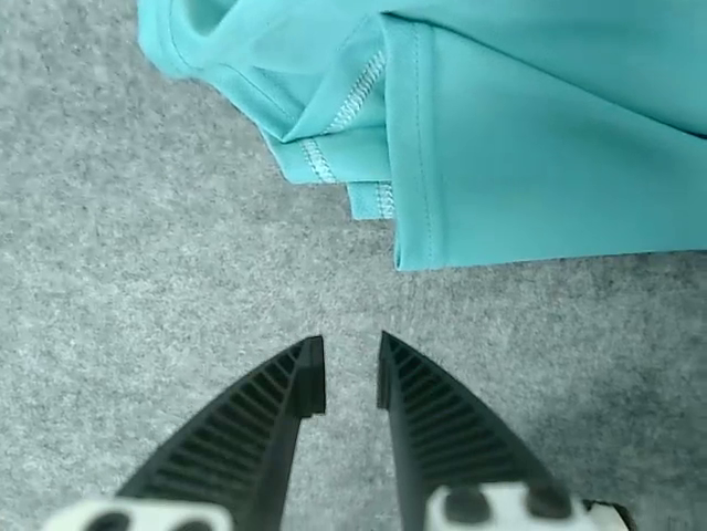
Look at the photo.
* **the point at x=414, y=416 range from camera:** 101 millimetres
* **the point at x=417, y=389 depth from viewpoint:** 110 millimetres
* **distance camera to the point at x=105, y=33:** 201 millimetres
* **more distant of the point at x=376, y=145 / the point at x=8, y=507:** the point at x=8, y=507
